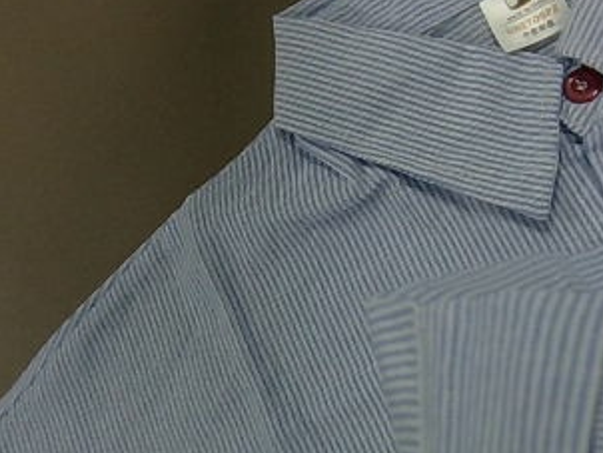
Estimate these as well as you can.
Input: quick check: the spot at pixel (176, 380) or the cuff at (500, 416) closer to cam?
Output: The cuff at (500, 416).
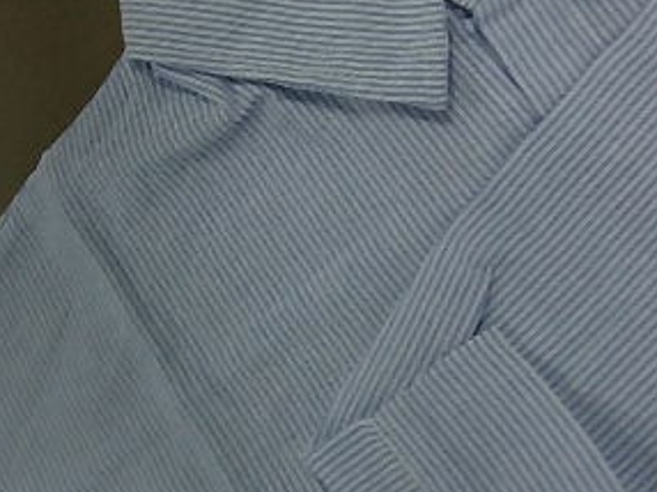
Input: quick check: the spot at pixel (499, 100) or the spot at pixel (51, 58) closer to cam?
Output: The spot at pixel (499, 100).
